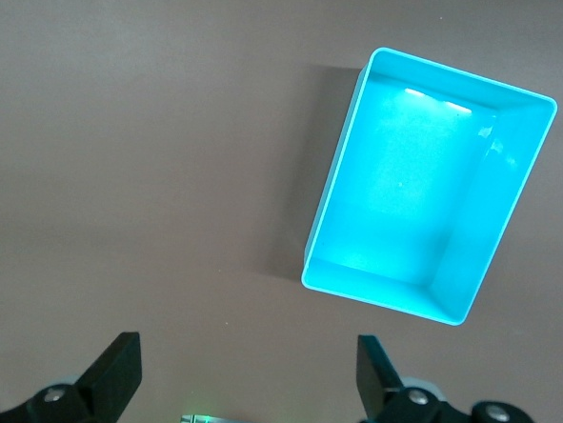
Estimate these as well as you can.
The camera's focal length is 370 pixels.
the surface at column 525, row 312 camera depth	62.6 cm
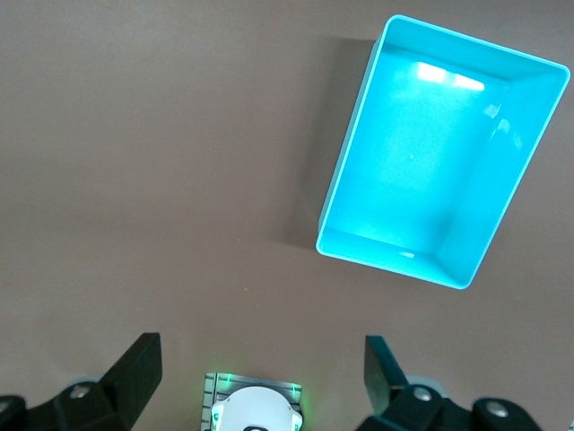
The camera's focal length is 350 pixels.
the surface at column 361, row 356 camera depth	67.2 cm
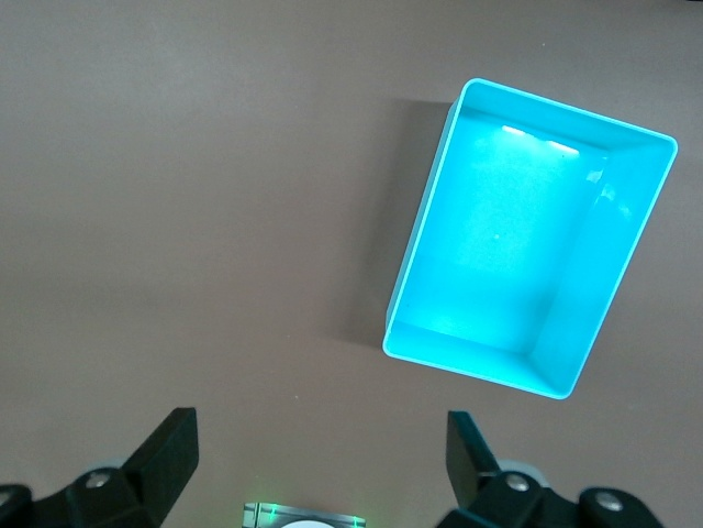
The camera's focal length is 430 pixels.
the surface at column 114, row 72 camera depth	52.7 cm
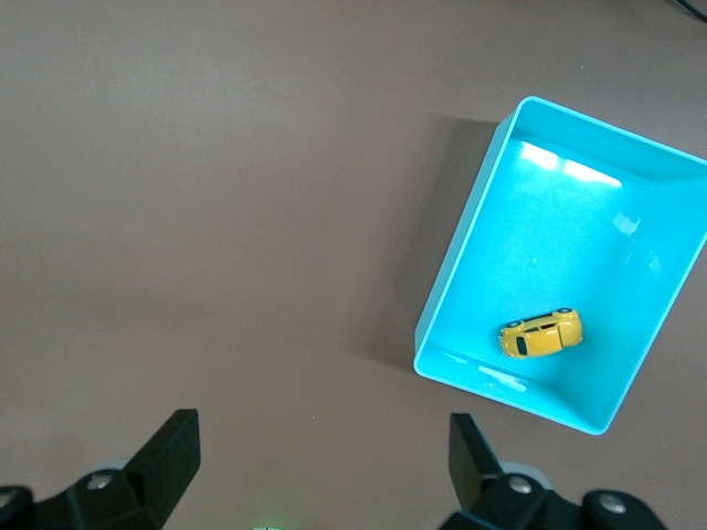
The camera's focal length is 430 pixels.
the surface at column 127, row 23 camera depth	52.2 cm
